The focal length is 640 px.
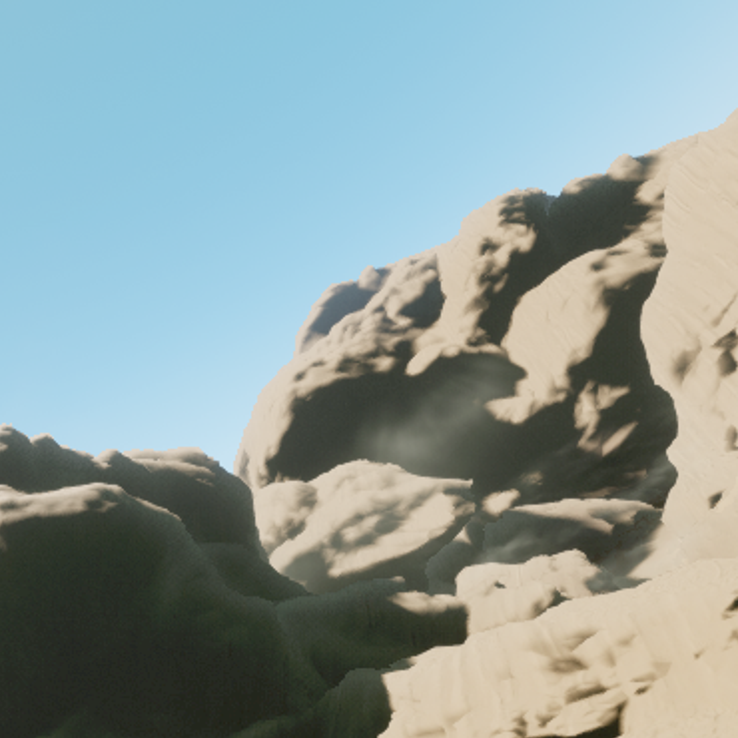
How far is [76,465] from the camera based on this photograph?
5890 centimetres

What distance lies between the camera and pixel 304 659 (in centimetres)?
4040

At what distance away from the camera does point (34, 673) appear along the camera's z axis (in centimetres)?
3292

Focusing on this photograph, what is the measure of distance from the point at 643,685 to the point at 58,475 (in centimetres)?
4371

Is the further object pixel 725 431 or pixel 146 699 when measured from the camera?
pixel 725 431

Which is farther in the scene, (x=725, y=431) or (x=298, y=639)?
(x=725, y=431)

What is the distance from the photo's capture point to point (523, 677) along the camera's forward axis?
24846 mm

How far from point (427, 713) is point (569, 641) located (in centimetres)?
575

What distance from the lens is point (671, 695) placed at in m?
22.2

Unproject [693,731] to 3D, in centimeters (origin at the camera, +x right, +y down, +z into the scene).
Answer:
(827, 946, 1984)

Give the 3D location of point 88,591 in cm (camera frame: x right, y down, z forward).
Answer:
(-1603, 1239, 3530)

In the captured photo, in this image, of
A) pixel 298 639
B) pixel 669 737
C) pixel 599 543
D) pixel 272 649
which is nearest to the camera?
pixel 669 737

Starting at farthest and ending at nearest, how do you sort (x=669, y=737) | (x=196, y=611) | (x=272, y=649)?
(x=196, y=611) → (x=272, y=649) → (x=669, y=737)

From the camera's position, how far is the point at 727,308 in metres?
71.6

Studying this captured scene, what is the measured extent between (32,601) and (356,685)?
58.7 ft

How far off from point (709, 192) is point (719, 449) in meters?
27.8

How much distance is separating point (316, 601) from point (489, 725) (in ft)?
94.9

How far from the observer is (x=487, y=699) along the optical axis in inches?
987

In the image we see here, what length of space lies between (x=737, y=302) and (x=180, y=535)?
192ft

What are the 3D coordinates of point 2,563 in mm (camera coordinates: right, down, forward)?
(-21053, 11026, 34825)

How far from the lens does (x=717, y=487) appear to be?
2695 inches

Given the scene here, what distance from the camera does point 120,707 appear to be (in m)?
32.3

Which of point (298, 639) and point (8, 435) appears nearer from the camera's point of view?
point (298, 639)
